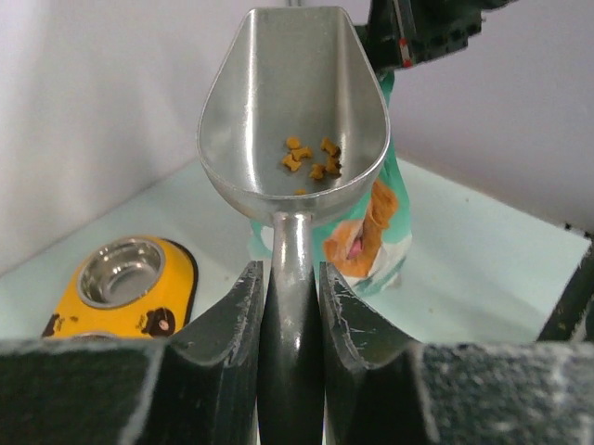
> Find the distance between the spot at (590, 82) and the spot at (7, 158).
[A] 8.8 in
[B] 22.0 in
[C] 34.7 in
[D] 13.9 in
C
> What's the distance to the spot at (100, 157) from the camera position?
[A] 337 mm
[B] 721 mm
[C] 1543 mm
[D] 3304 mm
B
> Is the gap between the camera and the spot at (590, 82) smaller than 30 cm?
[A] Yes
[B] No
B
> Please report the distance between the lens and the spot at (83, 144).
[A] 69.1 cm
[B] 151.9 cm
A
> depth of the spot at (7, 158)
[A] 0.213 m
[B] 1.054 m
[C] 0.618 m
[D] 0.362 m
C
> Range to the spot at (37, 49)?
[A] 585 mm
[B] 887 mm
A
